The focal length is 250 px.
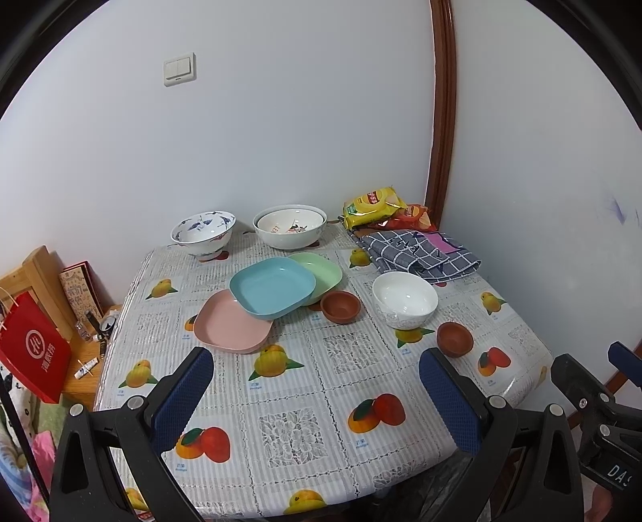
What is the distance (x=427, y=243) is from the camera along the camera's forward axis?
1.947 ft

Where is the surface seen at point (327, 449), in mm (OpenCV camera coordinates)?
(13, 218, 262)

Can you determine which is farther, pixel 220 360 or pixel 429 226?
pixel 429 226

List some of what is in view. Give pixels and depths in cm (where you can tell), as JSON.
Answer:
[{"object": "red paper bag", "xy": [34, 347]}, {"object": "large white bowl", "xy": [290, 226], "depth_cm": 70.8}, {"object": "fruit-print table", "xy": [305, 386], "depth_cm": 33.9}, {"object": "pink plate", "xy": [229, 323], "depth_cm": 42.7}, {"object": "green plate", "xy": [321, 271], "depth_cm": 55.6}, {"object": "wooden stand", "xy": [44, 277]}]

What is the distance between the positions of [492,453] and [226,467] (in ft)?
1.03

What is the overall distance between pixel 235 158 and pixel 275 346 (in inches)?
20.19

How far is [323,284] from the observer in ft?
1.71

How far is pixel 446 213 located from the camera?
0.80 meters

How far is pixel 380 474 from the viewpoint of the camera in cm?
23.1

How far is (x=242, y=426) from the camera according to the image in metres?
0.28

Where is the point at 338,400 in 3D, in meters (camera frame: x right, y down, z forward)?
(0.029, 0.172, 0.321)

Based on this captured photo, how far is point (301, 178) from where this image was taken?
68.6 cm

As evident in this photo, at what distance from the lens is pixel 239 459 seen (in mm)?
244

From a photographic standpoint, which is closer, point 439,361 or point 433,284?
point 439,361

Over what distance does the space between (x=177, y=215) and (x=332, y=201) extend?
1.591 ft

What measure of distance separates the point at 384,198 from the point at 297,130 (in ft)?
1.03

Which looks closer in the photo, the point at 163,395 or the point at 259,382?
the point at 163,395

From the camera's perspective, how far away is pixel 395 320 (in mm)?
386
